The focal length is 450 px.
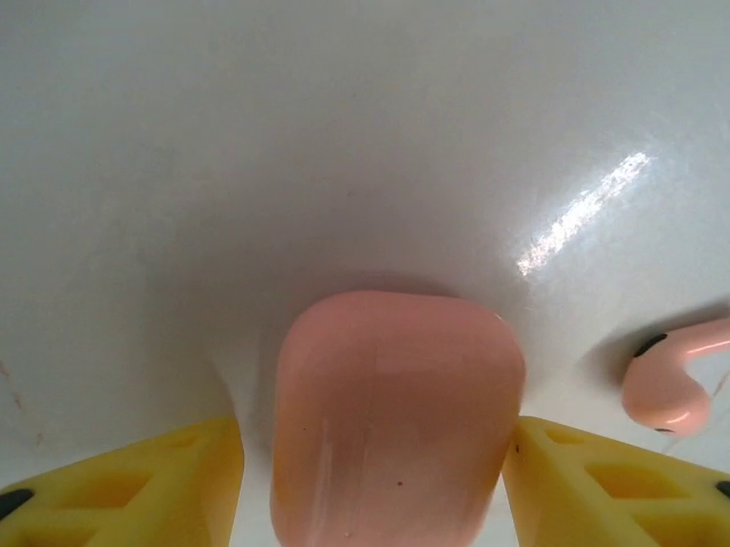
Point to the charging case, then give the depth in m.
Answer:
(394, 416), 0.073 m

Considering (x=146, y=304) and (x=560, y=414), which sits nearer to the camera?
(x=146, y=304)

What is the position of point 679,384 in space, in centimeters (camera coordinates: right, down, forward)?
(6.3, 2.3, 8.9)

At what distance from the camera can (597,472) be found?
69 millimetres

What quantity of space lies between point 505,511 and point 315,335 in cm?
7.8

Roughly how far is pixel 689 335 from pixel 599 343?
1.8 cm

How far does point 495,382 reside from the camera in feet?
0.243

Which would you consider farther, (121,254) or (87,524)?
(121,254)

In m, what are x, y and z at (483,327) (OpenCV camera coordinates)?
(0.020, 0.009, 0.075)

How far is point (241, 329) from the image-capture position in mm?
86

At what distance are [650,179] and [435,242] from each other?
4.2 cm

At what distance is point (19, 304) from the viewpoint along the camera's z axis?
80 millimetres

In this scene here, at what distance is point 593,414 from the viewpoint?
10.4cm

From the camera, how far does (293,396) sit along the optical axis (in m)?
0.073

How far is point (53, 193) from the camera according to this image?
2.88 inches

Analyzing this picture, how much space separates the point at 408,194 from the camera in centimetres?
8.0

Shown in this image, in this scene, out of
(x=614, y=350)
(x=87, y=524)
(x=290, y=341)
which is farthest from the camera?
(x=614, y=350)

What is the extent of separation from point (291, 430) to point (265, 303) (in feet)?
0.078
